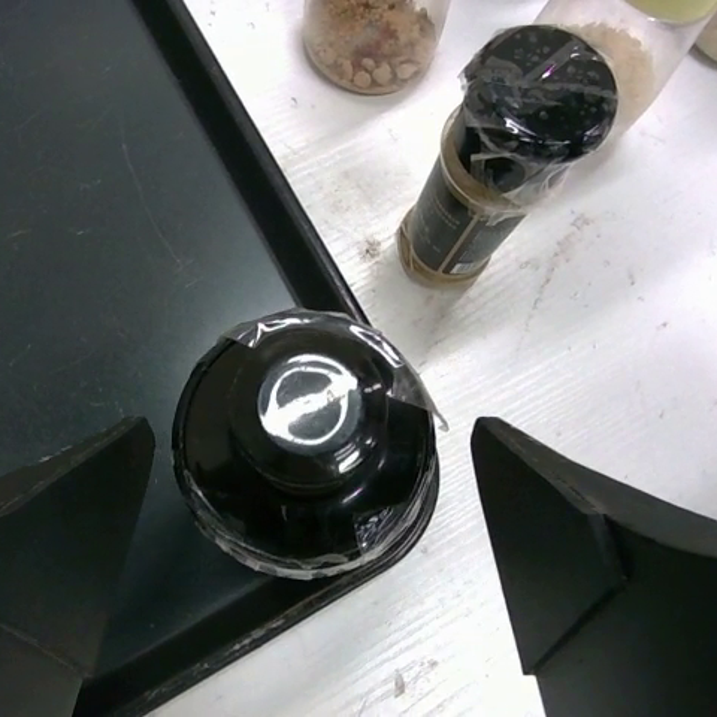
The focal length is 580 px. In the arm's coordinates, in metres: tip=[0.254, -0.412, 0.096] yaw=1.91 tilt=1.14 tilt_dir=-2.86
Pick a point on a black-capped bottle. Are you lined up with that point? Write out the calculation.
Black-capped bottle: pixel (305, 448)
Spot straight below the gripper: (309, 431)
Gap right in the image ≈ -0.003 m
Gap up in the image ≈ -0.008 m
Image right, in the arm's axes = (cos(yaw), sin(yaw)) = (cos(1.91), sin(1.91)) = (-0.333, 0.943)
Image up, in the arm's axes = (-sin(yaw), cos(yaw)) = (-0.943, -0.333)
Move = gap right × image right + gap up × image up = -0.003 × (-0.333, 0.943) + (-0.008) × (-0.943, -0.333) = (0.009, 0.000) m
New position = tip + move = (0.254, -0.412) + (0.009, 0.000) = (0.263, -0.412) m
Distance to move = √(0.009² + 0.000²) = 0.009 m
Lined up (within 0.02 m)? 0.009 < 0.02, so yes
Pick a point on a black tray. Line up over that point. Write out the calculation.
Black tray: pixel (11, 224)
Spot straight below the gripper: (309, 431)
Gap right in the image ≈ -0.117 m
Gap up in the image ≈ 0.098 m
Image right, in the arm's axes = (cos(yaw), sin(yaw)) = (cos(1.91), sin(1.91)) = (-0.333, 0.943)
Image up, in the arm's axes = (-sin(yaw), cos(yaw)) = (-0.943, -0.333)
Move = gap right × image right + gap up × image up = -0.117 × (-0.333, 0.943) + 0.098 × (-0.943, -0.333) = (-0.053, -0.143) m
New position = tip + move = (0.254, -0.412) + (-0.053, -0.143) = (0.201, -0.555) m
Distance to move = √((-0.053)² + (-0.143)²) = 0.153 m
Lined up to begin with (within 0.02 m)? 0.153 ≥ 0.02, so no
